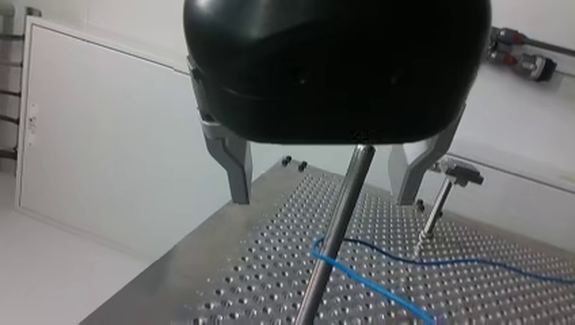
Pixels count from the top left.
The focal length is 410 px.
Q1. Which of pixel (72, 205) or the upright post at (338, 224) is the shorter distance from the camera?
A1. upright post at (338, 224)

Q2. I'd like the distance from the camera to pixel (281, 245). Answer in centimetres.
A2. 42.9

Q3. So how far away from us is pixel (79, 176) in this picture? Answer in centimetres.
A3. 143.6

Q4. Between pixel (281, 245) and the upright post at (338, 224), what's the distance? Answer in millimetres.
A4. 184

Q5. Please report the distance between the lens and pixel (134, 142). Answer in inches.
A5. 53.4

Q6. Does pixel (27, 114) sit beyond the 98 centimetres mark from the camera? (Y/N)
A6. Y.

